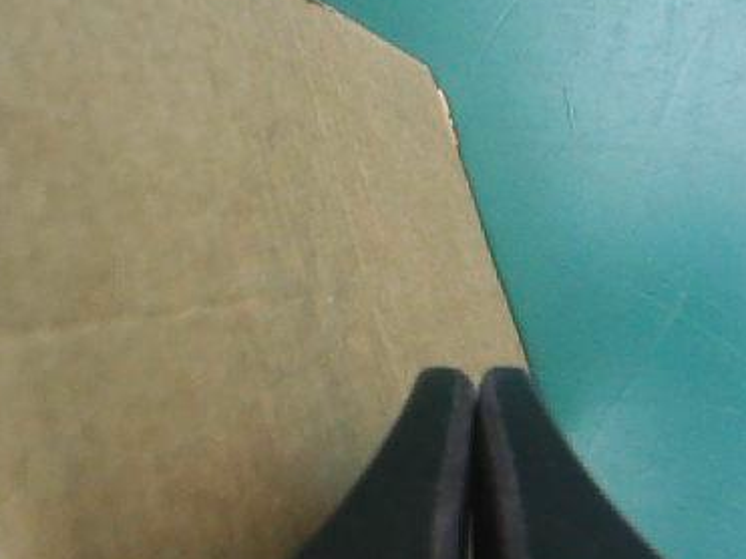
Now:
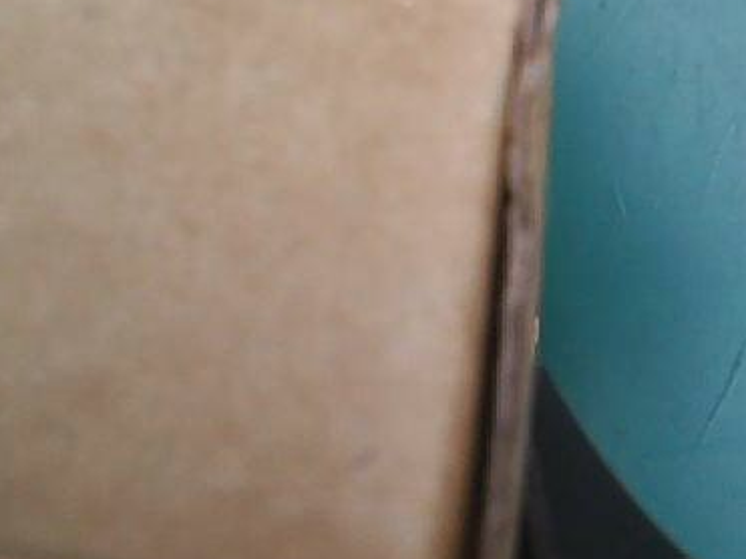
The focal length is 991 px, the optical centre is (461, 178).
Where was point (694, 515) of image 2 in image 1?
[599, 472]
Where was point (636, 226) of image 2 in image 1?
[574, 136]
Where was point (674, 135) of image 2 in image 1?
[630, 36]
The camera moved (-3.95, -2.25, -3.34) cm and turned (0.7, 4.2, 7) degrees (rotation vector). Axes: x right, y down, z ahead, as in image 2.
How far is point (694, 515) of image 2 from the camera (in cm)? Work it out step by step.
Match in image 1: (599, 472)
Lens distortion: small
With the camera's turn undone = (599, 472) rotated by (-0.7, -4.2, -7) degrees = (561, 468)
Disparity in x = 561 - 694 = -133 px
Pixels from centre = 561 - 461 = 100 px
Depth = (focal length · move right - pixels from centre · move ahead) / disparity = (991 · (-3.95) - 100 · (-3.34)) / (-133) = (-3914.45 - (-334)) / (-133) = -3580.45 / (-133) = 26.9 cm
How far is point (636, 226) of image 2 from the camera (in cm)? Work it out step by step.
Match in image 1: (574, 136)
Lens distortion: small
With the camera's turn undone = (574, 136) rotated by (-0.7, -4.2, -7) degrees = (496, 139)
Disparity in x = 496 - 636 = -140 px
Pixels from centre = 496 - 461 = 35 px
Depth = (focal length · move right - pixels from centre · move ahead) / disparity = (991 · (-3.95) - 35 · (-3.34)) / (-140) = (-3914.45 - (-116.9)) / (-140) = -3797.55 / (-140) = 27.1 cm
